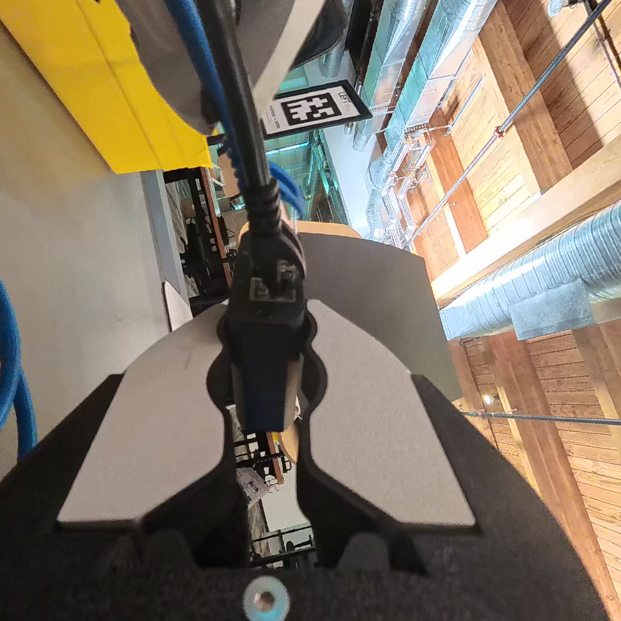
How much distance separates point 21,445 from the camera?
0.443 ft

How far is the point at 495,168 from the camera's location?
4.25 metres

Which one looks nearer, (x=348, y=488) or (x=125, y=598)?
(x=125, y=598)

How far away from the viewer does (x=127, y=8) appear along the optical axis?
99 millimetres

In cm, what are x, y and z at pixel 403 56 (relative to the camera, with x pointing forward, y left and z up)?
(457.3, -95.3, 273.9)

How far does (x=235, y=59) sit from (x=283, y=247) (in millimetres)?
41

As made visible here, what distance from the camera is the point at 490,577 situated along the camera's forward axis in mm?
56

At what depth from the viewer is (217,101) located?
0.09m

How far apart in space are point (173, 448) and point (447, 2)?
169.90 inches

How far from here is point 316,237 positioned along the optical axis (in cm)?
57.3

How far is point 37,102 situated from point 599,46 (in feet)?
12.48

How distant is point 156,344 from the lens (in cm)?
9.9

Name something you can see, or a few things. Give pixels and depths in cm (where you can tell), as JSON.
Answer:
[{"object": "black cord", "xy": [238, 92]}, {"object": "yellow bin", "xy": [36, 28], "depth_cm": 24.0}, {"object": "switch", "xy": [266, 354], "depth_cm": 10.7}]

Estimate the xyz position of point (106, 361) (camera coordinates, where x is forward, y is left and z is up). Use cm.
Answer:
(26.2, 15.1, -3.9)

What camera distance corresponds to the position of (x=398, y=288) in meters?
0.69

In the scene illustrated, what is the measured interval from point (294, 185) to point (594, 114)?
12.503ft
